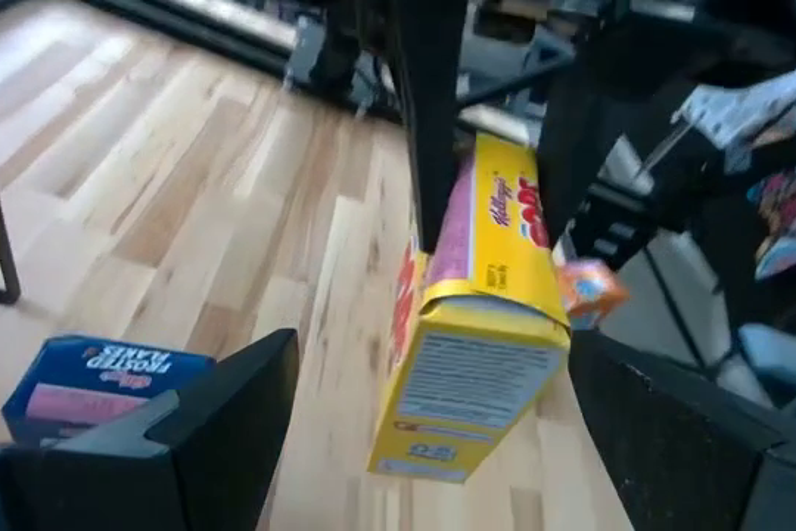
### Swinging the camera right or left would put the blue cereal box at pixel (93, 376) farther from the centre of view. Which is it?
right

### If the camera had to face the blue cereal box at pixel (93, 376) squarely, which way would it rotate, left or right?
left

